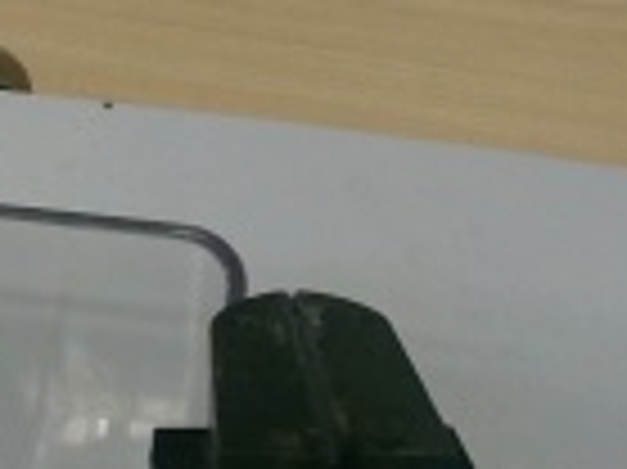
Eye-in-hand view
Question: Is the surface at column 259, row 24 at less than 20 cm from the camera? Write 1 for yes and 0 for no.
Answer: 0

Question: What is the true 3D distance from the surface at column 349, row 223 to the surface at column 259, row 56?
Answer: It comes to 8.5 cm.

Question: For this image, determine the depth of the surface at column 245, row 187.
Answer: Roughly 24.2 cm from the viewpoint.

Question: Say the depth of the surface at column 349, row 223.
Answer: Looks like 23.8 cm.

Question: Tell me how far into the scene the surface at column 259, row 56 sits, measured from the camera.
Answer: Looks like 30.1 cm.

